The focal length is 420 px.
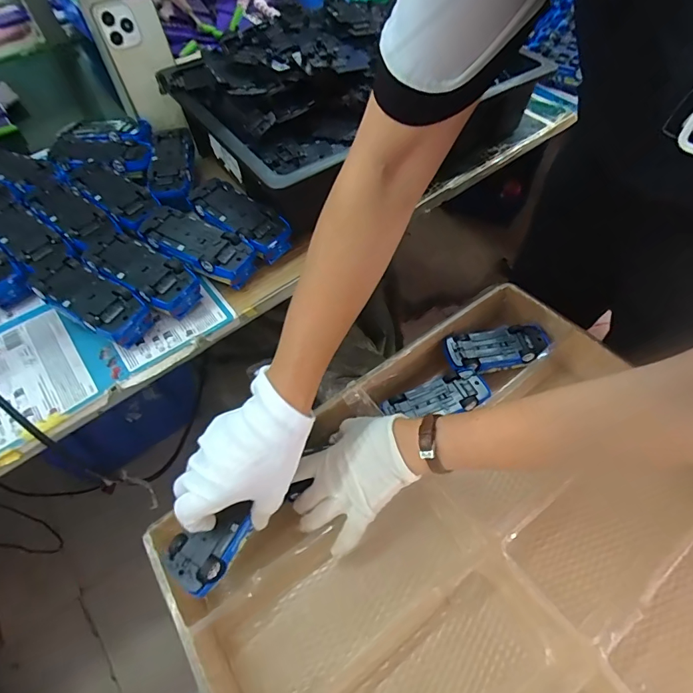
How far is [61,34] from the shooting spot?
2.936 ft

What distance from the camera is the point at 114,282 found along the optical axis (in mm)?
433

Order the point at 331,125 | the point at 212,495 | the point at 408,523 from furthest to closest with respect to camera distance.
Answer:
the point at 331,125 > the point at 408,523 > the point at 212,495

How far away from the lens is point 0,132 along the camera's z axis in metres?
0.64

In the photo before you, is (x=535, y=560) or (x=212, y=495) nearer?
(x=212, y=495)

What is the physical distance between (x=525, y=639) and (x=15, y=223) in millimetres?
693

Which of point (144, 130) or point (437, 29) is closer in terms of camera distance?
point (437, 29)

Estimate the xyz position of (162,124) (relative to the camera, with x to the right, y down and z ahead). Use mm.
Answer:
(-268, -325, 615)

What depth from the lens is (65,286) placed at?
0.43 meters

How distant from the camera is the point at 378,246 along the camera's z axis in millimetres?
345

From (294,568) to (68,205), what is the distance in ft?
1.61

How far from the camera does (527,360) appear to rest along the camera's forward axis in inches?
21.23

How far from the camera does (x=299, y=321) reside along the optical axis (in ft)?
1.13

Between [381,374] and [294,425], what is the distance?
0.18 meters

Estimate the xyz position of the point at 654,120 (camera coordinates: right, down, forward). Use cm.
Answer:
(35.5, -26.1, 48.6)

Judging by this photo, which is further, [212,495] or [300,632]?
[300,632]

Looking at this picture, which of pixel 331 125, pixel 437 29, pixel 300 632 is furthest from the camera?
pixel 331 125

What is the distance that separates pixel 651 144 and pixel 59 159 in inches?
29.03

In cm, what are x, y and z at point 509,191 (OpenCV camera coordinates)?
(56.3, -53.3, 145.3)

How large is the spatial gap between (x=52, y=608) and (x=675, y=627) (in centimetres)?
115.0

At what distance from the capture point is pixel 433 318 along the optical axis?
1.36 m

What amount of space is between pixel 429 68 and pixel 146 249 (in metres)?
0.33

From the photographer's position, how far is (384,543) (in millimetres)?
459
